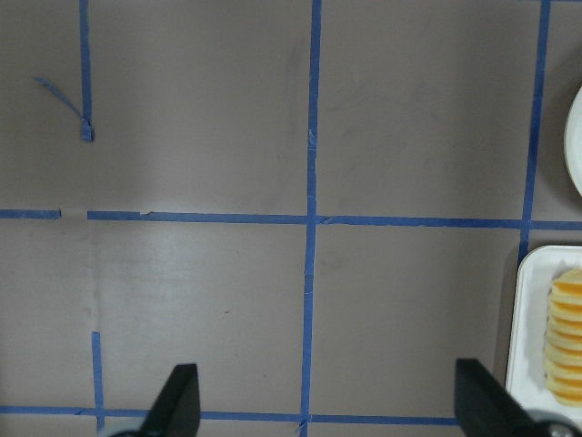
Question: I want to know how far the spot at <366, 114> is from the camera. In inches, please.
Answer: 17.8

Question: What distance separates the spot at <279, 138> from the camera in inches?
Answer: 18.0

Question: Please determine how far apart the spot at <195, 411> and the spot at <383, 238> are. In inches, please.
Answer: 14.2

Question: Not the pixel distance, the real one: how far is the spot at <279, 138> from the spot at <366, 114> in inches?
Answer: 3.8

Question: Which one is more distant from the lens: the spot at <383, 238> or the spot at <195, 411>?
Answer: spot at <383, 238>

